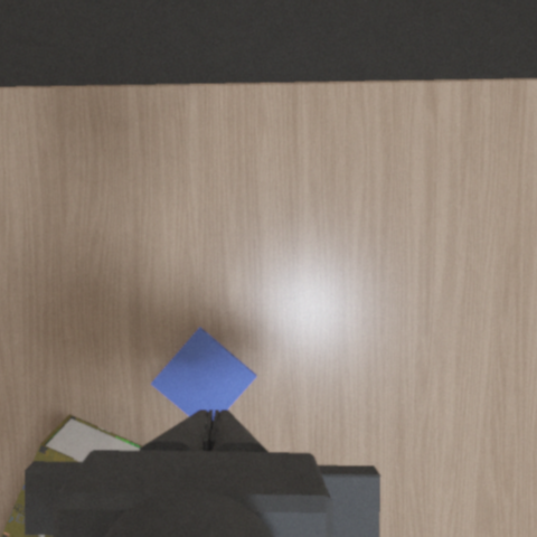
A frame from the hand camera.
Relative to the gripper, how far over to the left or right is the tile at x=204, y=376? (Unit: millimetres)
10 millimetres left

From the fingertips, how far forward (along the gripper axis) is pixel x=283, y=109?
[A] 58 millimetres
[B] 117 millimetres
A

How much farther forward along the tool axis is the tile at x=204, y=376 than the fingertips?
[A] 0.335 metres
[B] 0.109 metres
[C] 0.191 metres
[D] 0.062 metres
D

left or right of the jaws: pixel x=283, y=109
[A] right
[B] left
A

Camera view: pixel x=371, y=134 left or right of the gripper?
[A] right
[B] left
A

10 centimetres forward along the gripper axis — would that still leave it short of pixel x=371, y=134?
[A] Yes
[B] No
B

